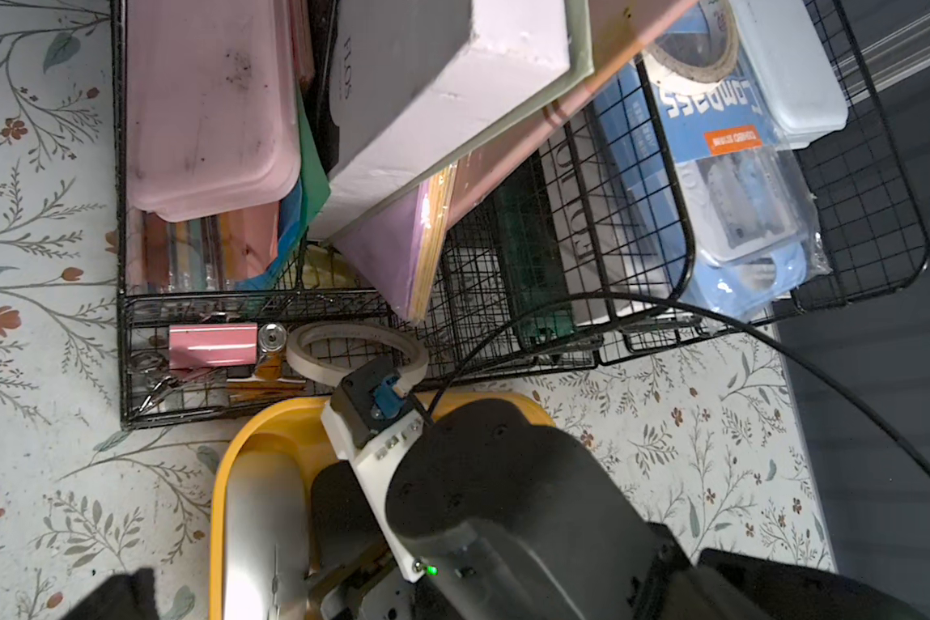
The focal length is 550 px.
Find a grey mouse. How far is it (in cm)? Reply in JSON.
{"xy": [266, 566], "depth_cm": 31.1}
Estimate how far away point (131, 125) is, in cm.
26.6
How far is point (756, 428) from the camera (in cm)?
59.1
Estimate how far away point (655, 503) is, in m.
0.496
